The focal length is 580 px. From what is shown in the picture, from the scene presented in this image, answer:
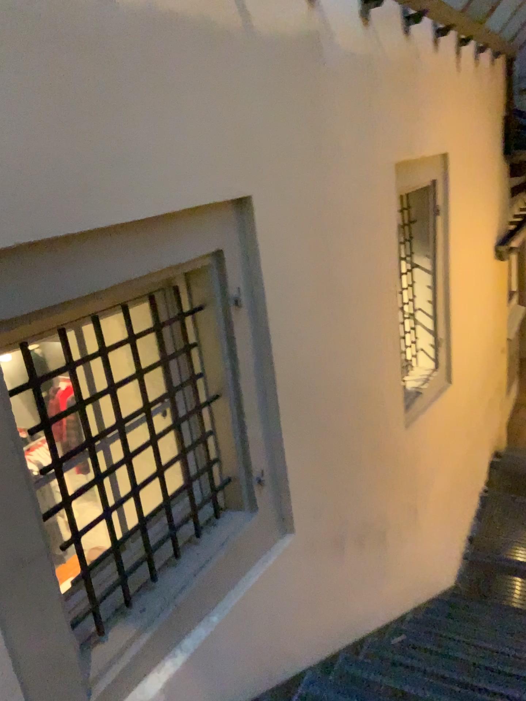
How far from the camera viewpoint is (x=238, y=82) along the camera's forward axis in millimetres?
1887

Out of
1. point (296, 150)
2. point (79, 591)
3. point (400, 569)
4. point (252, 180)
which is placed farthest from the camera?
point (400, 569)

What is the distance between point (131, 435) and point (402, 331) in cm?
252

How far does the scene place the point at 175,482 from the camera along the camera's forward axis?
212 cm

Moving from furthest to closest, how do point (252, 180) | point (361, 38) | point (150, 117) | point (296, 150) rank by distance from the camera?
1. point (361, 38)
2. point (296, 150)
3. point (252, 180)
4. point (150, 117)

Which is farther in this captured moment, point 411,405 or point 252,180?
point 411,405

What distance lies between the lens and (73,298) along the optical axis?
141 cm

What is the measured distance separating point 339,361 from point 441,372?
2.01 metres

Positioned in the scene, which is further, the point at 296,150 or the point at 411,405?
the point at 411,405

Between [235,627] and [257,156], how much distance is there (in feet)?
5.32

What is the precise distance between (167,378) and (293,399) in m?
0.60

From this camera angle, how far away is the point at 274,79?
6.82 feet

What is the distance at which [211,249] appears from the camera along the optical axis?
186 centimetres

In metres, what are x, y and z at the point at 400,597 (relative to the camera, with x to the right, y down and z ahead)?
(0.86, 1.59, 3.65)

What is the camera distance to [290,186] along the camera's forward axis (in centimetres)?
223

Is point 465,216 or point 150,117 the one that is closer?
point 150,117

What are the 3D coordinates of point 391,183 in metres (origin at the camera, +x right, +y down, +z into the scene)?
(0.73, -0.89, 3.27)

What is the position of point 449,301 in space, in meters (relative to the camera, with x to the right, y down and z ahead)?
(1.44, -0.32, 4.47)

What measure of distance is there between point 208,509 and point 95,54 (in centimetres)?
151

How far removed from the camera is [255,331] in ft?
6.90

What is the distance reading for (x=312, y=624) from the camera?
2.56m

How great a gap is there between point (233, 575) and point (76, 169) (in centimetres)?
146

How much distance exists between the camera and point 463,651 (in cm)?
276
